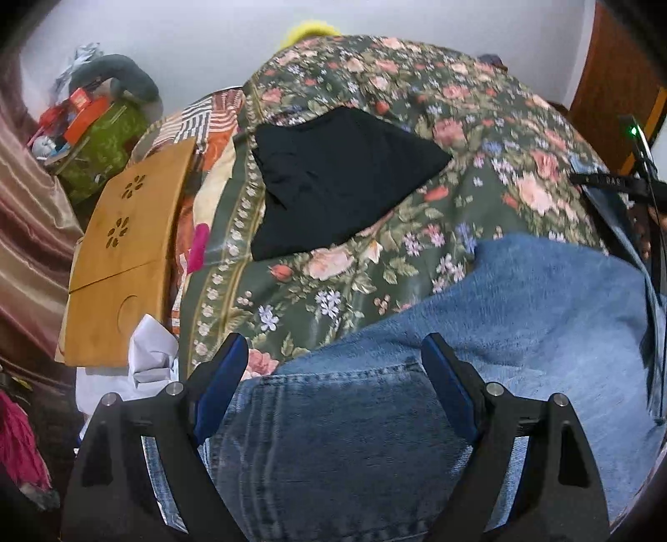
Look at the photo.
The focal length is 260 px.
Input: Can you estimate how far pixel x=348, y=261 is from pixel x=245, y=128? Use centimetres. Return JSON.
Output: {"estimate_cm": 32.9}
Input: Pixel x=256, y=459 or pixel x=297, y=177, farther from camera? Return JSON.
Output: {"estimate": "pixel x=297, y=177"}
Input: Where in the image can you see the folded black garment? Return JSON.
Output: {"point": [334, 179]}
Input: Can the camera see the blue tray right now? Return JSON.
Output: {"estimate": false}
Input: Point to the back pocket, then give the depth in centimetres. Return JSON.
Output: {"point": [334, 400], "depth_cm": 14.5}
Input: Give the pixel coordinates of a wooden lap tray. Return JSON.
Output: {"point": [125, 250]}
